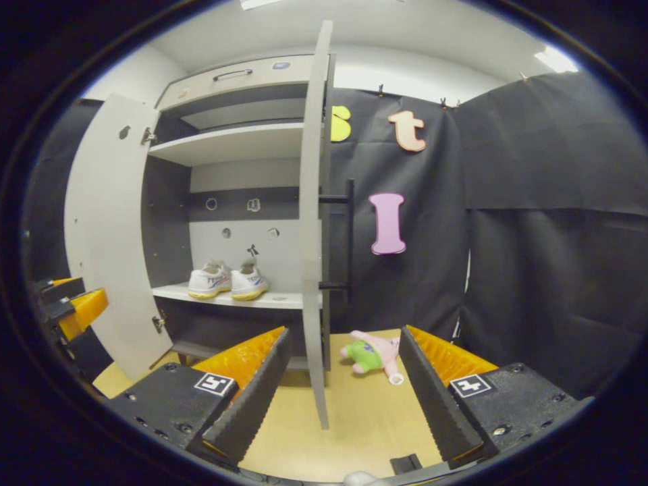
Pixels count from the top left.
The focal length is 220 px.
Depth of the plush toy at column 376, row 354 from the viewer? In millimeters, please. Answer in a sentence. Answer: Seen from the camera, the plush toy at column 376, row 354 lies at a depth of 613 mm.
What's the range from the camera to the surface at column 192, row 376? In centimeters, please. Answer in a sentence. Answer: Relative to the camera, the surface at column 192, row 376 sits at a depth of 6.5 cm.
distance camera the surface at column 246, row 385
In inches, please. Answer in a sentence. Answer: From where the picture was taken, the surface at column 246, row 385 is about 2.9 in away.
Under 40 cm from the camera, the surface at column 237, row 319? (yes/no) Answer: No.
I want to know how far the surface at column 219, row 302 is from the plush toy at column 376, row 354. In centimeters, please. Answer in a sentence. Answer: The actual distance between the surface at column 219, row 302 and the plush toy at column 376, row 354 is close to 51.7 cm.
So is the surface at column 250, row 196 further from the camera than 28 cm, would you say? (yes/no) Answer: Yes.
